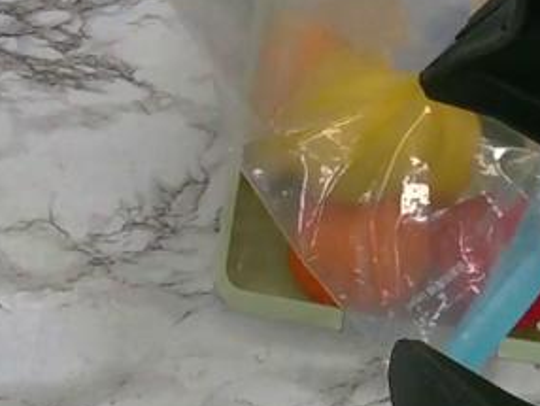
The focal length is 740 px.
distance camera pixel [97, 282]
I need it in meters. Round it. 0.42 meters
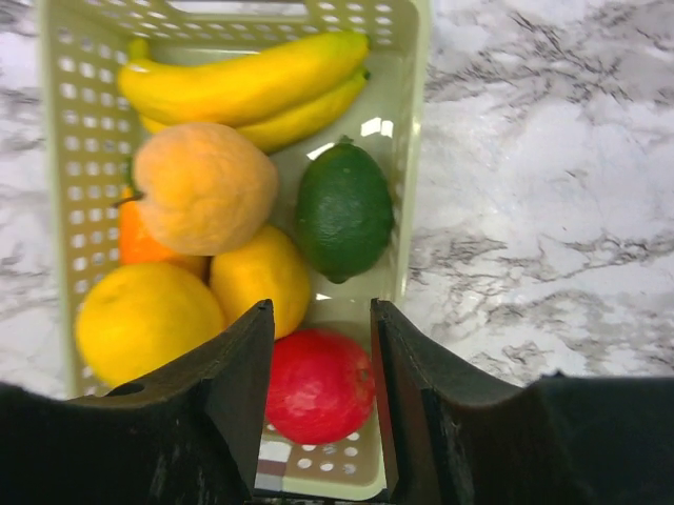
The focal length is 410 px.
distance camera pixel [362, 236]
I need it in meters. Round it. 0.24 meters
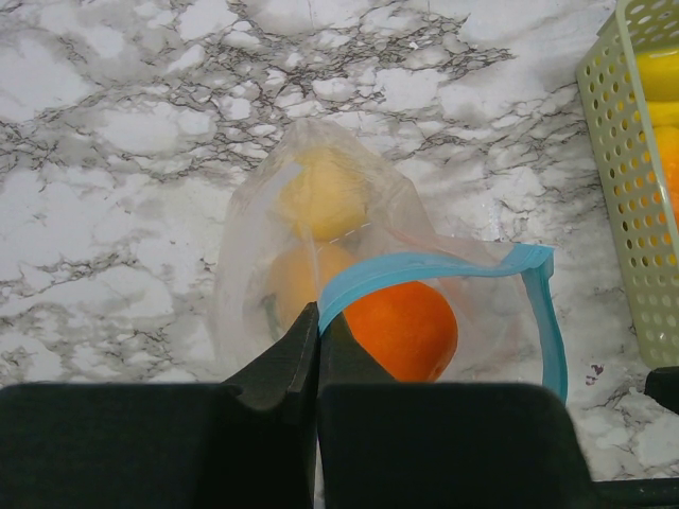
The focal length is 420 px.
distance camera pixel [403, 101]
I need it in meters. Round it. 0.38 meters
